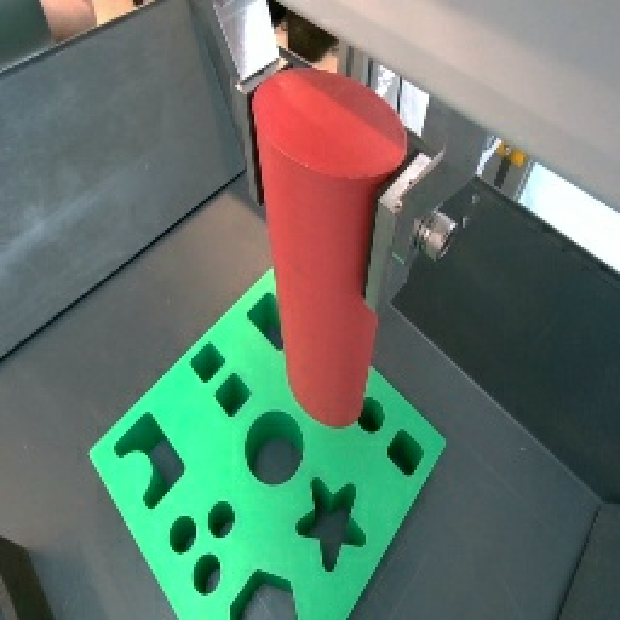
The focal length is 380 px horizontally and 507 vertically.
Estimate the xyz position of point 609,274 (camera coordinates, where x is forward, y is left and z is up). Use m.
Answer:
(0.298, -0.244, 0.021)

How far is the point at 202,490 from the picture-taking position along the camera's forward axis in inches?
12.56

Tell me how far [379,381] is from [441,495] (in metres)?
0.10

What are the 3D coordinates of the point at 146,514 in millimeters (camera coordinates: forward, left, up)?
(309, 129, -127)

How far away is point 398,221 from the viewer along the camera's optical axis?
0.355ft

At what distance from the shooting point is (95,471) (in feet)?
1.22

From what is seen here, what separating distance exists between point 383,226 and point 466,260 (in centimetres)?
29.9

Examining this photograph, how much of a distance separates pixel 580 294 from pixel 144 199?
49.5cm

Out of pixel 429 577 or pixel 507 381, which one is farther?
pixel 507 381

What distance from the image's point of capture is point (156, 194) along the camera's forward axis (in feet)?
1.69

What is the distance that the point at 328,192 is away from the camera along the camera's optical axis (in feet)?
0.37

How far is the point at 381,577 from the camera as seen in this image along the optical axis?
0.33m

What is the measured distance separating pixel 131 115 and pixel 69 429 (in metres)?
0.31

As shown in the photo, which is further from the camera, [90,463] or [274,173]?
[90,463]

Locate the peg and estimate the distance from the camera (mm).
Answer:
(323, 303), 147 mm

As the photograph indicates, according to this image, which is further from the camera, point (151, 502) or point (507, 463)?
point (507, 463)

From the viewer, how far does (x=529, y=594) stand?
0.33 meters

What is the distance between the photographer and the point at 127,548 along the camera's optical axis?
0.34 meters
